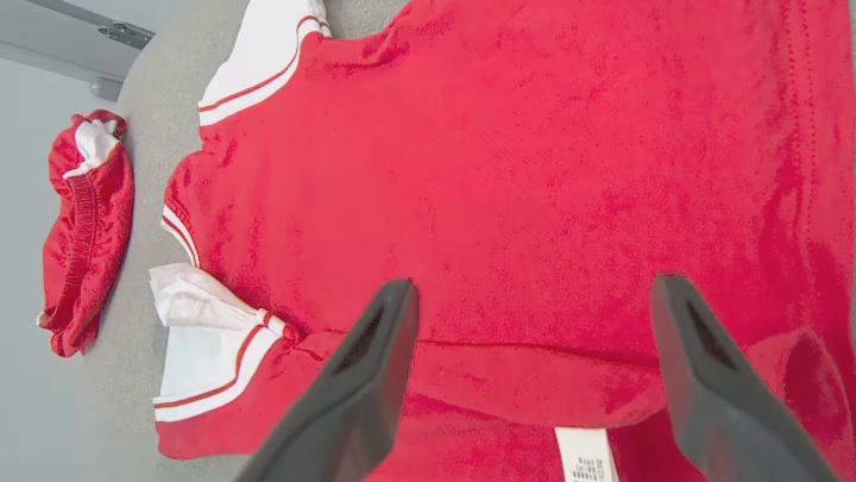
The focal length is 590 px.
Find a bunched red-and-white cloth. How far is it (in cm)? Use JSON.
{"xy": [88, 235], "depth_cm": 54.2}
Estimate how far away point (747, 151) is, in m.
0.19
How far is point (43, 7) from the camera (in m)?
1.05
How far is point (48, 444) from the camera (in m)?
1.03
